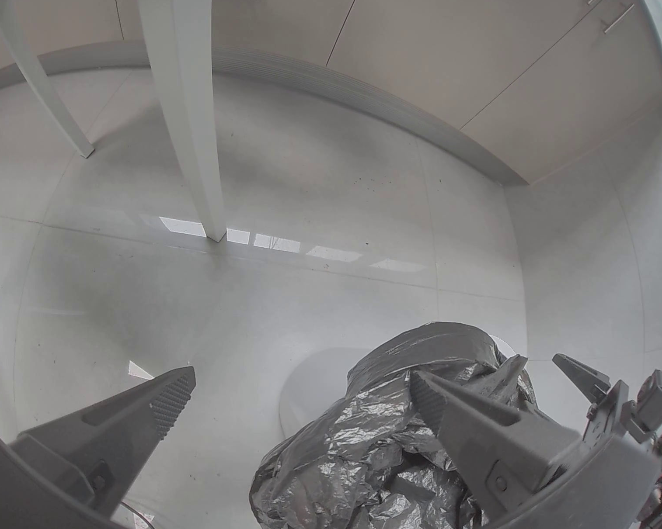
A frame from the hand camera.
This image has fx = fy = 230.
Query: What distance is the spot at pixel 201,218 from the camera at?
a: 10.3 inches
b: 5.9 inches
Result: a
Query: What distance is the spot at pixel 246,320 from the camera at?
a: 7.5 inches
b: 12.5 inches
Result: b
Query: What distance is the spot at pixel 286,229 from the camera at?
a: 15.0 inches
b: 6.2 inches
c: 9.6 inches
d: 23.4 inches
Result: a
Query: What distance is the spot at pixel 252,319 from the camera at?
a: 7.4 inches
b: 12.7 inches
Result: b
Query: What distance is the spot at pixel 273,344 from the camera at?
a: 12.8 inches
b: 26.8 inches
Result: a
